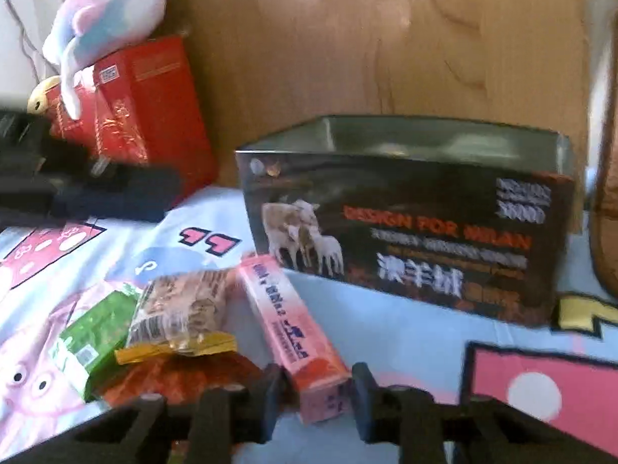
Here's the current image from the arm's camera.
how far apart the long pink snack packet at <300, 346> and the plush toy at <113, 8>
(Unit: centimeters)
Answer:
Roughly 38 centimeters
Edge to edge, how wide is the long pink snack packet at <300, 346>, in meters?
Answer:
Roughly 0.02 meters
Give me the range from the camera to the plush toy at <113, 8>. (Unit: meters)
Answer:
Roughly 0.26 meters
